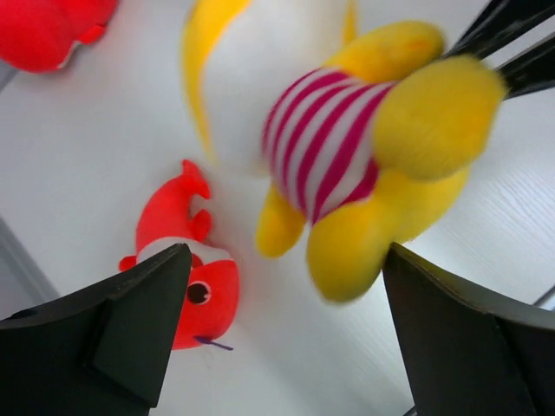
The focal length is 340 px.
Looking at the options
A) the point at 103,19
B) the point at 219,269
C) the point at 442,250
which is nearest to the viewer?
the point at 219,269

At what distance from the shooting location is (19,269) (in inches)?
19.97

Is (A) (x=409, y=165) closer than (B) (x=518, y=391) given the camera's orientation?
No

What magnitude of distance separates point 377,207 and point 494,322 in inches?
2.34

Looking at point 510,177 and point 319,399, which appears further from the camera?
point 319,399

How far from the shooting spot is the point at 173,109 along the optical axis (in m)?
0.45

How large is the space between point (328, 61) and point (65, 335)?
0.14 m

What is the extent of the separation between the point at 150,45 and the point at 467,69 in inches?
18.70

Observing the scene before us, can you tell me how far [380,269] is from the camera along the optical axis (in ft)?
0.42

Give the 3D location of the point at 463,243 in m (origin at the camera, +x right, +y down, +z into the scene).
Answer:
(0.203, 0.039, 0.376)

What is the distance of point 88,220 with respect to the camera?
0.47 meters

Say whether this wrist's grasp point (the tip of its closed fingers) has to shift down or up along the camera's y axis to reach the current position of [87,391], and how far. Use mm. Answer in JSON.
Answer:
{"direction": "down", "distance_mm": 22}

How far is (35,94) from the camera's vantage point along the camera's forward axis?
1.630 ft

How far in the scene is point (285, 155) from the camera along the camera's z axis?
0.15 m

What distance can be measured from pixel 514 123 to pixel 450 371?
38.3 centimetres

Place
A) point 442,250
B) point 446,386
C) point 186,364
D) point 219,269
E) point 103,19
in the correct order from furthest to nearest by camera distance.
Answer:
point 103,19 > point 186,364 > point 442,250 > point 219,269 > point 446,386

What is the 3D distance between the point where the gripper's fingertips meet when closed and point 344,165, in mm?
49

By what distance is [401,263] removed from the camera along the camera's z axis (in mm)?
123

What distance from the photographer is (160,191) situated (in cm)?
41.3

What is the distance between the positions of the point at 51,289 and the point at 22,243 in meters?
0.08

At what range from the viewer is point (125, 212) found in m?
0.46

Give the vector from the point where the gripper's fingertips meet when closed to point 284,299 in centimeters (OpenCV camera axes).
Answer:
(0.2, 9.1, 26.2)

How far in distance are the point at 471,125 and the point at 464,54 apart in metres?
0.03

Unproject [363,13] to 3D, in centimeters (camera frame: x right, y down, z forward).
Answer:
(10.0, -23.9, 41.1)

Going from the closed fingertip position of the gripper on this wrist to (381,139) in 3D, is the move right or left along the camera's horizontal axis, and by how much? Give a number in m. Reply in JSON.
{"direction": "right", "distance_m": 0.031}

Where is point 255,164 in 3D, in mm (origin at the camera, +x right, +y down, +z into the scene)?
(-14, -24, 180)
